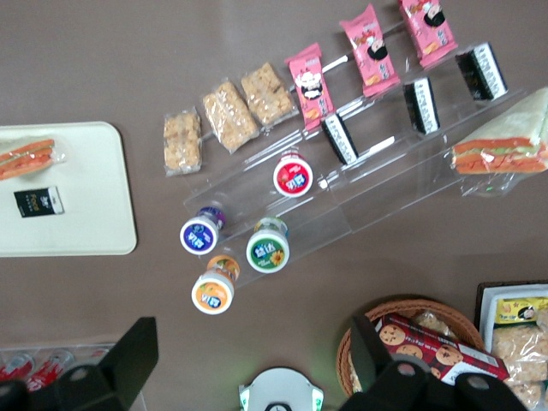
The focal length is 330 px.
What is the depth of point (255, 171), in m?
0.63
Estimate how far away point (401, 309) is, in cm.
64.2
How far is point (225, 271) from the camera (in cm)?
46.8
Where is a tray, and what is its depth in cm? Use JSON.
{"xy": [85, 196], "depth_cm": 65.8}
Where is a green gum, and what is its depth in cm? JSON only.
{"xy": [268, 250], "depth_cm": 42.4}
